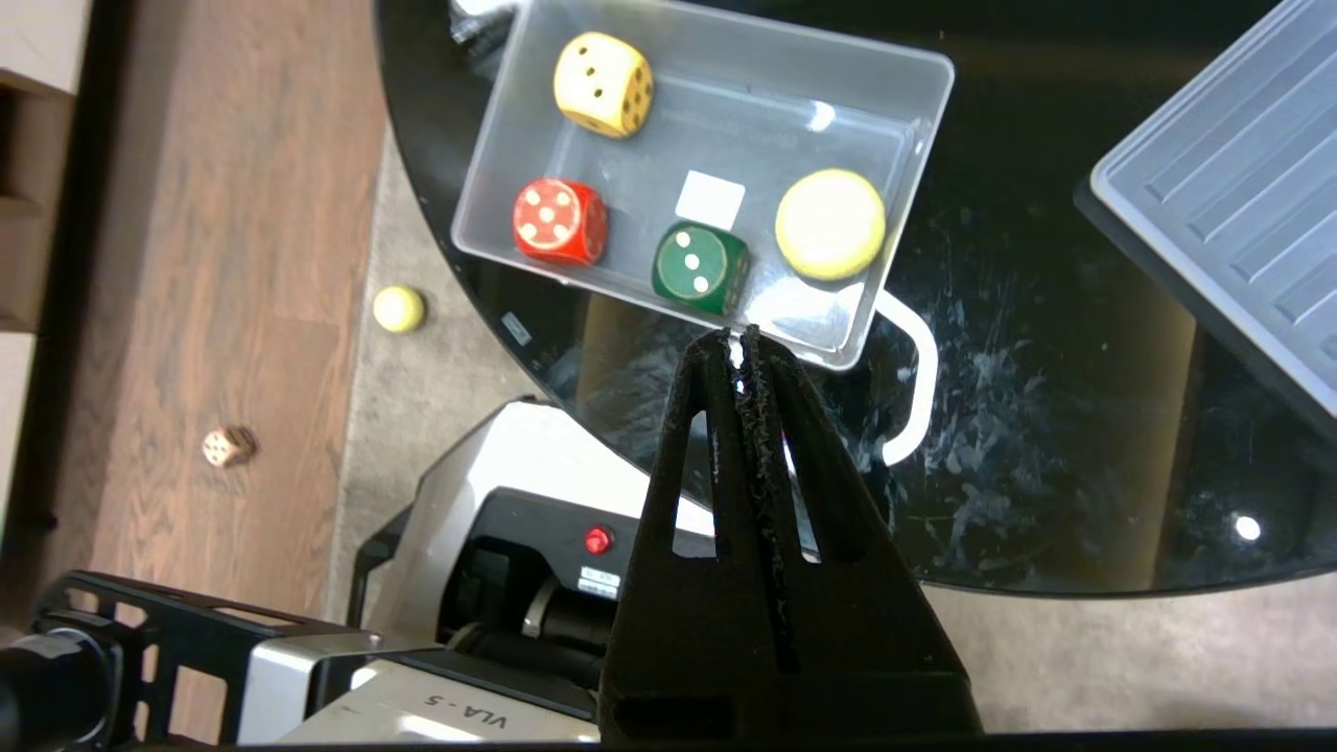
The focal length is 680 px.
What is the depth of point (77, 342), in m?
1.18
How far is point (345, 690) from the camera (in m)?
0.49
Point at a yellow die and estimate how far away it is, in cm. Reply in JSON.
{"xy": [605, 83], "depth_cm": 42.1}
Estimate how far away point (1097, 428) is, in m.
0.40
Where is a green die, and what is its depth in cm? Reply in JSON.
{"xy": [700, 265], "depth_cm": 40.9}
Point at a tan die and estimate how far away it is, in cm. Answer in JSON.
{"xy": [229, 447], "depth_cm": 104.2}
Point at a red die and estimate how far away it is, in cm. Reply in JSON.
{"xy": [558, 218], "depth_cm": 43.1}
